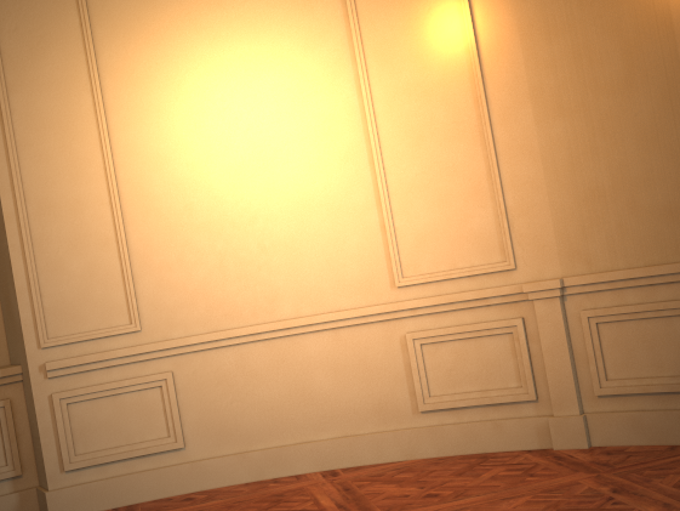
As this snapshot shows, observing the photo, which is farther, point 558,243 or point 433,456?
point 433,456

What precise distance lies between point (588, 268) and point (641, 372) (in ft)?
1.91

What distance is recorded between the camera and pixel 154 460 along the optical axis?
6248 mm

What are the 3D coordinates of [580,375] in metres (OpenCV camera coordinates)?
(1.25, 0.63, 5.63)

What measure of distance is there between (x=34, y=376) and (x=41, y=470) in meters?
0.55

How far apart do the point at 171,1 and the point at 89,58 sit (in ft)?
1.92

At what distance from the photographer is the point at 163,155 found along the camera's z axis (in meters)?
6.28

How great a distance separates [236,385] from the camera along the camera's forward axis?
627 centimetres

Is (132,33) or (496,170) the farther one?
(132,33)

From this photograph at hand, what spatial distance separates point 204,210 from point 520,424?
2167 millimetres

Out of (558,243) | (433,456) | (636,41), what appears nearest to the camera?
(636,41)

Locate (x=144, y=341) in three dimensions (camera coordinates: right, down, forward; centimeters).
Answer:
(-113, 50, 626)

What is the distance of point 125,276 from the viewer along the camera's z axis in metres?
6.24

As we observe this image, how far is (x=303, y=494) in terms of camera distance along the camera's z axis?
5.66 metres

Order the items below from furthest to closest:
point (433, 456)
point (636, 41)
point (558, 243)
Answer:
point (433, 456) → point (558, 243) → point (636, 41)

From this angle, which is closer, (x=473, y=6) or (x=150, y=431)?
(x=473, y=6)

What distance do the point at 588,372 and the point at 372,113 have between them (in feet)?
6.05

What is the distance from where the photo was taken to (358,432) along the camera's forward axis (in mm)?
6183

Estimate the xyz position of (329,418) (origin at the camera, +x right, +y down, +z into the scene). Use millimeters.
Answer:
(-63, 934, 6215)

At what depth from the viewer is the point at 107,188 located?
20.5 feet

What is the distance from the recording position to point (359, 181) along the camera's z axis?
20.1ft

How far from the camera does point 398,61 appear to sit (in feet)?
19.7

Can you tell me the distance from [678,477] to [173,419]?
2.88m
